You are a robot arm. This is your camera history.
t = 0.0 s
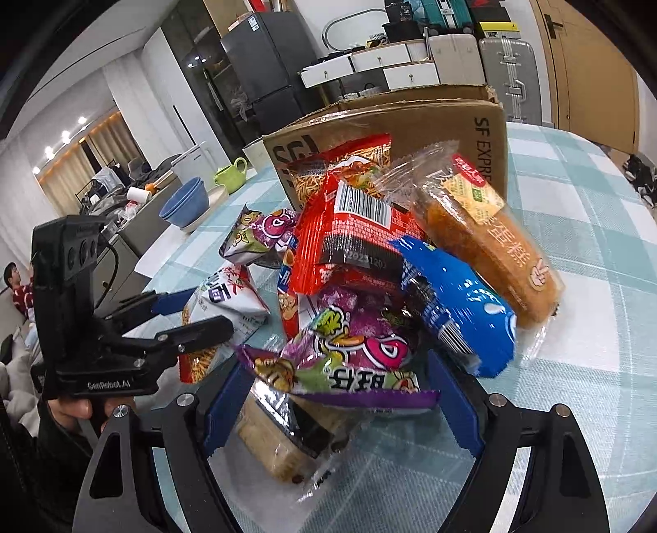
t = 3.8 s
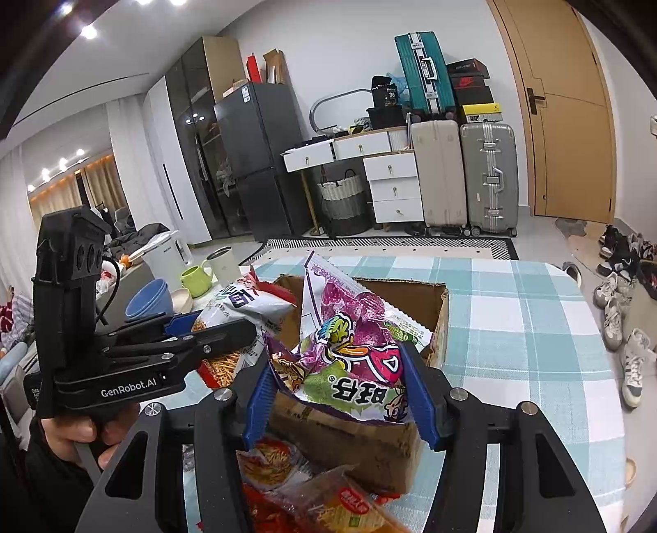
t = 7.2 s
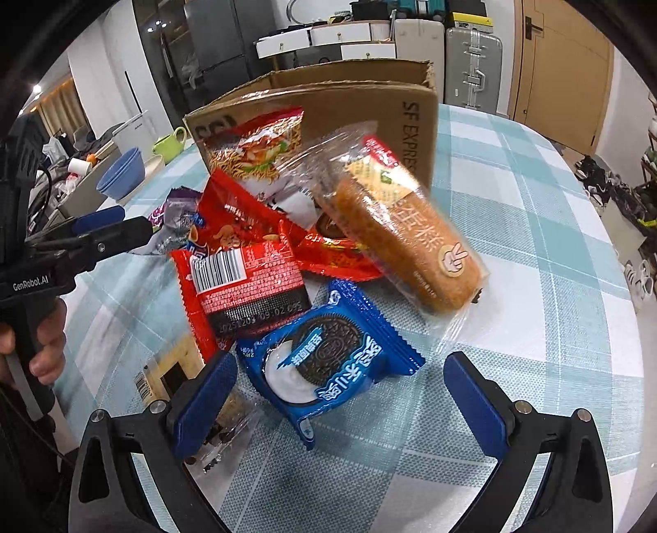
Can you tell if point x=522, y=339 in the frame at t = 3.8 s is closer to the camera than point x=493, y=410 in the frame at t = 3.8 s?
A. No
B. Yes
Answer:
A
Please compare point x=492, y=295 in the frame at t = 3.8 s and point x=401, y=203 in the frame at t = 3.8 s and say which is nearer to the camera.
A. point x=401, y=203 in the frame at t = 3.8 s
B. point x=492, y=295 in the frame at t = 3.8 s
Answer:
B
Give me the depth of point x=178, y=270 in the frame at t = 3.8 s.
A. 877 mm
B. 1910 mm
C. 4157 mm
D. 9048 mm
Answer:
A
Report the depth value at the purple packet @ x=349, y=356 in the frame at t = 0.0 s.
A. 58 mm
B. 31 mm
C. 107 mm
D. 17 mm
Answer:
C
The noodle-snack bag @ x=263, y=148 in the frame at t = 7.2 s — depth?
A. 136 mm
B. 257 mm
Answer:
A
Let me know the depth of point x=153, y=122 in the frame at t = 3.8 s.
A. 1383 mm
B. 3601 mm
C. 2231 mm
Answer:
C
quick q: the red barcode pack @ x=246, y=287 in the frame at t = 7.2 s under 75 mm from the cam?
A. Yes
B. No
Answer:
B
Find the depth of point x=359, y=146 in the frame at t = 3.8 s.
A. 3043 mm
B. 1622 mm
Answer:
B
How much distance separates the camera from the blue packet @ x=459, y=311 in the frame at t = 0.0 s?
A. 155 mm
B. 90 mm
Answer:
B
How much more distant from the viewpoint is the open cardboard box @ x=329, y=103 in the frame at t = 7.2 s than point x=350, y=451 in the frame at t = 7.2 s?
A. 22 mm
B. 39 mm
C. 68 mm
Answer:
A
